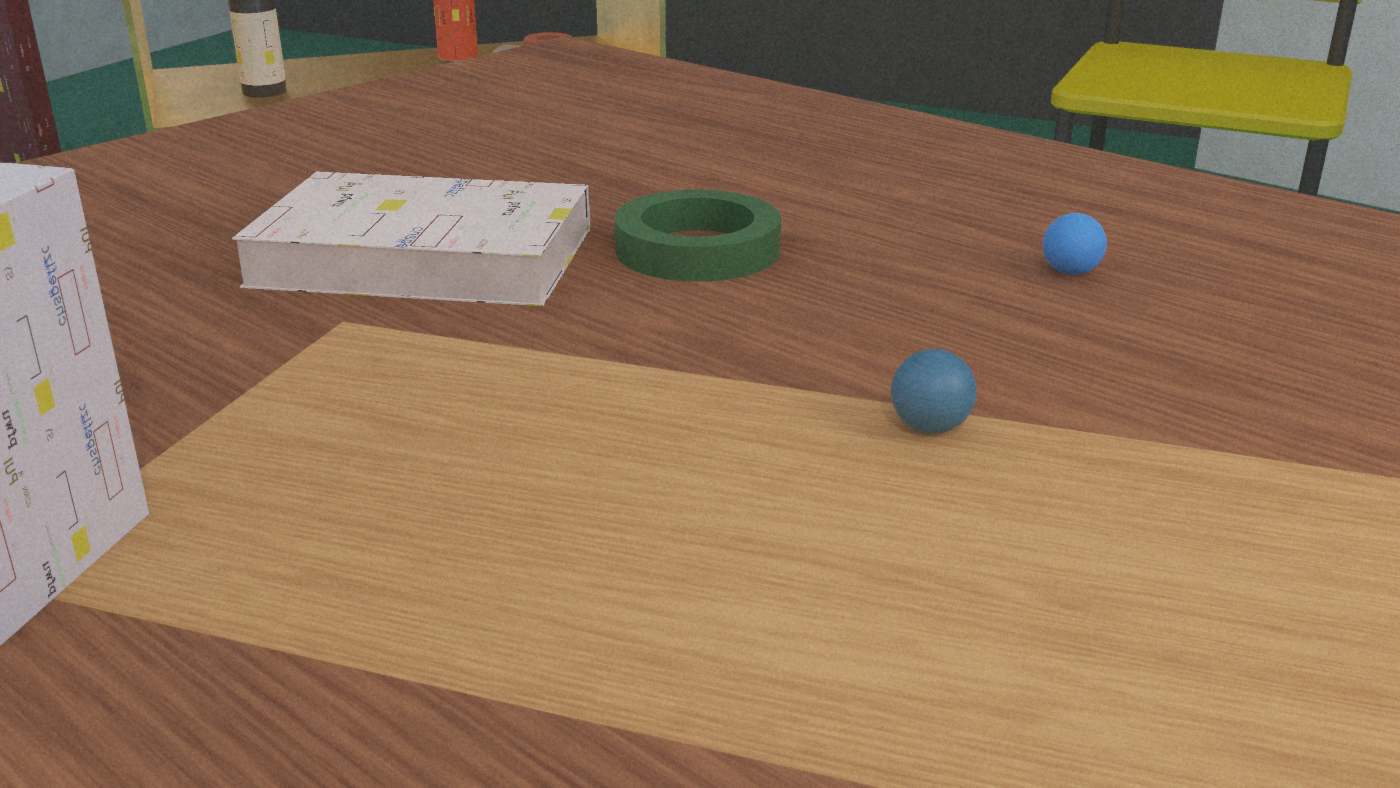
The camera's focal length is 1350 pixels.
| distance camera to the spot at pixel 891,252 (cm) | 91.3 |
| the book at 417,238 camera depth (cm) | 84.1 |
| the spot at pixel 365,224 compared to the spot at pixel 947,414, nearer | spot at pixel 947,414 |
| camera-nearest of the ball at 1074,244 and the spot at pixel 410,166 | ball at 1074,244 |
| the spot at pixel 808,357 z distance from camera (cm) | 76.7 |
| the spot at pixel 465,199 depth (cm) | 90.6 |
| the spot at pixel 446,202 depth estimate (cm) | 90.0 |
